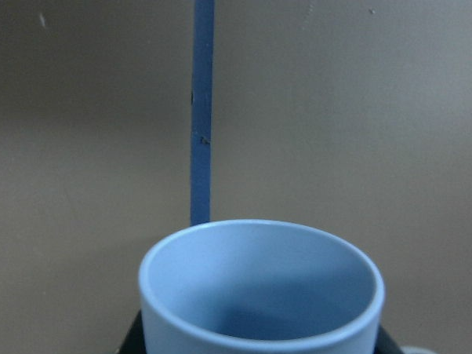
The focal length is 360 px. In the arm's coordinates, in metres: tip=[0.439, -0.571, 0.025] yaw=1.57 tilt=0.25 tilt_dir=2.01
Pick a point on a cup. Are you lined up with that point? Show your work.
Cup: pixel (246, 297)
Where the gripper would land: (249, 320)
Gap right in the image ≈ -0.005 m
Gap up in the image ≈ 0.015 m
Image right, in the arm's axes = (cos(yaw), sin(yaw)) = (cos(1.57), sin(1.57)) = (0.001, 1.000)
Image up, in the arm's axes = (-sin(yaw), cos(yaw)) = (-1.000, 0.001)
Move = gap right × image right + gap up × image up = -0.005 × (0.001, 1.000) + 0.015 × (-1.000, 0.001) = (-0.015, -0.005) m
New position = tip + move = (0.439, -0.571) + (-0.015, -0.005) = (0.424, -0.576) m
Distance to move = √((-0.015)² + (-0.005)²) = 0.016 m
Lined up (within 0.02 m)? 0.016 < 0.02, so yes
